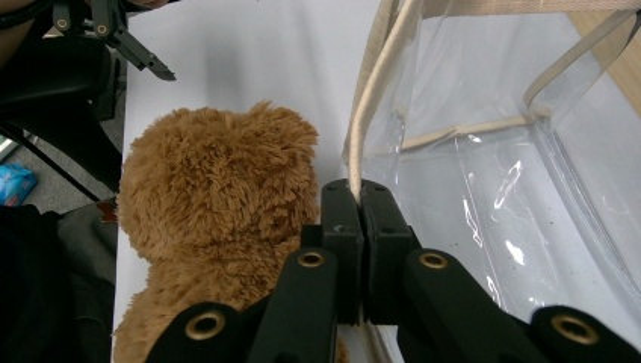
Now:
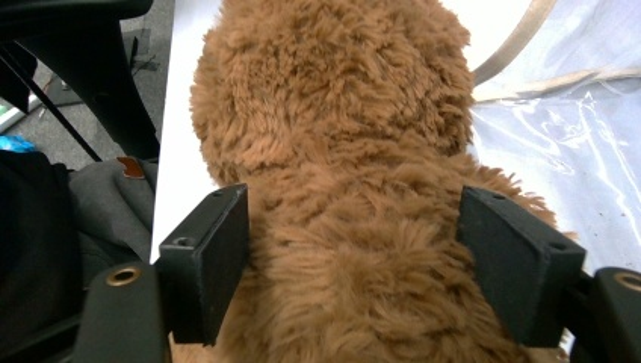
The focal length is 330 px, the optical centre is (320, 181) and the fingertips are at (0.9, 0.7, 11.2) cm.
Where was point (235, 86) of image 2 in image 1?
[139, 211]
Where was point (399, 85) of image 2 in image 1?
[236, 209]
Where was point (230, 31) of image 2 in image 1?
[133, 176]
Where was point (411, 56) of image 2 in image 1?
[243, 189]
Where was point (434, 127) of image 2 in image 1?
[267, 226]
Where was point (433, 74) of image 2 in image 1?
[264, 193]
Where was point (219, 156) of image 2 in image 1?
[139, 248]
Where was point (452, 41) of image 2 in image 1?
[286, 160]
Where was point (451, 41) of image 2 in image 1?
[281, 161]
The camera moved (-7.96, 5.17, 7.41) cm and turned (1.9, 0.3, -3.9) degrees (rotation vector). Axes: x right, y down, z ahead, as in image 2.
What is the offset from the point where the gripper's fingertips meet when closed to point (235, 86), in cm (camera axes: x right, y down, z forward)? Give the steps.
In image 1: (139, 211)
Lens distortion: small
With the camera's turn undone = (139, 211) rotated by (-1.9, -0.3, 3.9) degrees = (134, 210)
Shift in y = 210 − 86 = 124 px
Pixels from centre = 210 − 181 = 29 px
Depth = (focal length × move down − pixels from centre × move ahead) / shift = (330 × 5.17 − 29 × 7.41) / 124 = (1706.1 − 214.89) / 124 = 1491.21 / 124 = 12.0 cm
Right of the camera = (x − centre x) × depth / focal length = (235 − 320) × 12.0 / 330 = -3.1 cm
Down from the camera = (y − centre y) × depth / focal length = (86 − 181) × 12.0 / 330 = -3.5 cm
Offset = (right, down, depth) − fingertips = (-3.1, -3.5, 12.0) − (0.9, 0.7, 11.2) = (-4.0, -4.2, 0.8) cm
Would the fingertips close on that exact spot? no
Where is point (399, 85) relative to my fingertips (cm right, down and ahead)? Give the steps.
In image 1: (236, 209)
Lens distortion: small
With the camera's turn undone = (236, 209) rotated by (-1.9, -0.3, 3.9) degrees = (232, 214)
Shift in x = 232 − 399 = -167 px
Pixels from centre = 232 − 320 = -88 px
Depth = (focal length × move right − pixels from centre × move ahead) / shift = (330 × (-7.96) − (-88) × 7.41) / (-167) = (-2626.8 − (-652.08)) / (-167) = -1974.72 / (-167) = 11.8 cm
Right of the camera = (x − centre x) × depth / focal length = (399 − 320) × 11.8 / 330 = 2.8 cm
Down from the camera = (y − centre y) × depth / focal length = (85 − 181) × 11.8 / 330 = -3.4 cm
Offset = (right, down, depth) − fingertips = (2.8, -3.4, 11.8) − (0.9, 0.7, 11.2) = (1.9, -4.1, 0.6) cm
Would the fingertips close on that exact spot? no
